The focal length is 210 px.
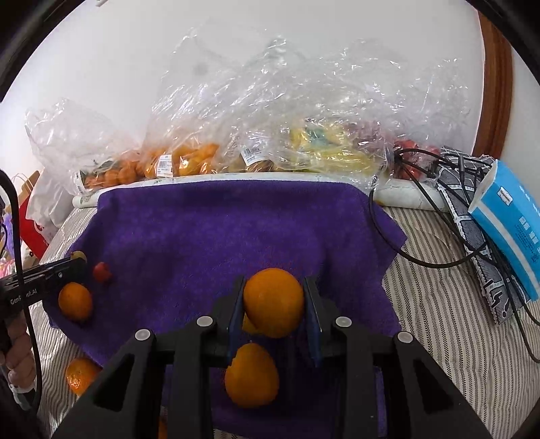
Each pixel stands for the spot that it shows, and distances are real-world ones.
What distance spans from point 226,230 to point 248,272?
0.192 ft

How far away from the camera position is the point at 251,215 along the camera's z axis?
21.6 centimetres

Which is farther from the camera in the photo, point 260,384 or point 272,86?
point 272,86

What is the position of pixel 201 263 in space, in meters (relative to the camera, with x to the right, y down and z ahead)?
(-0.068, 0.032, 0.184)

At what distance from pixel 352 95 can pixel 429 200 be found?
14.9 cm

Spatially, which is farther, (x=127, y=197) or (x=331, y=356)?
(x=127, y=197)

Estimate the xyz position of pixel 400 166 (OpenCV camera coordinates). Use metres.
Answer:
(0.145, -0.072, 0.200)

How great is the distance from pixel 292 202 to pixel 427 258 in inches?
5.95

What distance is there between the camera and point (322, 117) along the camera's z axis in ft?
0.731

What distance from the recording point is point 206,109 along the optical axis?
26.9 centimetres

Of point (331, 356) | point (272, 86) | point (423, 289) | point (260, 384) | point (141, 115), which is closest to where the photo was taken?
point (331, 356)

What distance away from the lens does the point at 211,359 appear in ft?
0.213

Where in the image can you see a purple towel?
[236, 233]

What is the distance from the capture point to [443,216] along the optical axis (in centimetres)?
15.7

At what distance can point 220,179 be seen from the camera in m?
0.223

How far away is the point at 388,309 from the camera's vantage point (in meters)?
0.102

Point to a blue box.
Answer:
(510,230)

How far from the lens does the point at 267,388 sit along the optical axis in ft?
0.288

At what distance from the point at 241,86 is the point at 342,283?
0.286m
